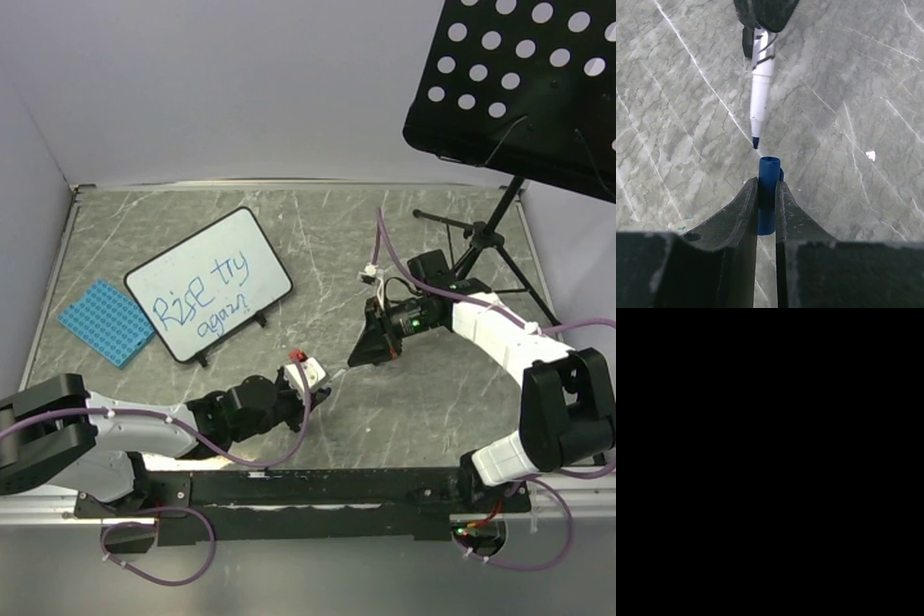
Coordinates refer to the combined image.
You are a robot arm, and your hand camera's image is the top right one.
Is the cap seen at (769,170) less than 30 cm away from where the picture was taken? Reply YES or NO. YES
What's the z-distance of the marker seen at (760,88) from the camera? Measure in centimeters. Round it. 13 cm
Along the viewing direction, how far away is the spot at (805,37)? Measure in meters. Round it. 0.28 m
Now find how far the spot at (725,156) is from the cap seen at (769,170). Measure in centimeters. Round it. 10 cm
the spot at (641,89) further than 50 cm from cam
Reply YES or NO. NO
